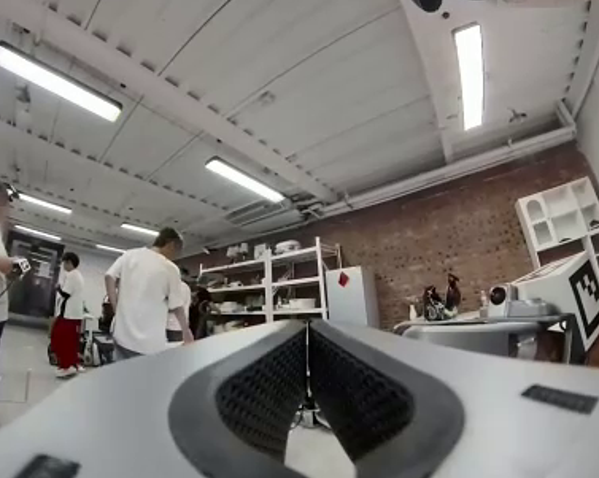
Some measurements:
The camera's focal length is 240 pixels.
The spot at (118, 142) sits 2521 millimetres from the camera.
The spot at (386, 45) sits 1535 millimetres from the camera.
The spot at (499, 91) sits 1887 millimetres from the camera.
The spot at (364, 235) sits 3926 millimetres from the camera.
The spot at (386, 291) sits 3566 millimetres from the camera.
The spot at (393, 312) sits 3448 millimetres from the camera.
